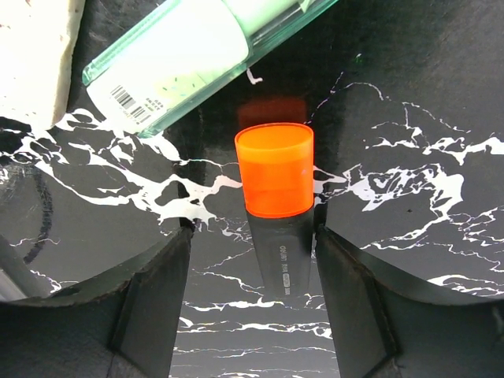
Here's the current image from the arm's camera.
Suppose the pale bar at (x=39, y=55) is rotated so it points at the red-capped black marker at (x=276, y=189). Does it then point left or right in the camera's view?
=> Right
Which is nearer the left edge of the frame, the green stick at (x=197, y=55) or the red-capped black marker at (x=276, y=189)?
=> The green stick
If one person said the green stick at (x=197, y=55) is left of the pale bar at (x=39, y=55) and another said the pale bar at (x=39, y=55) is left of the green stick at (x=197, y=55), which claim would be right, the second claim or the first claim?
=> The second claim
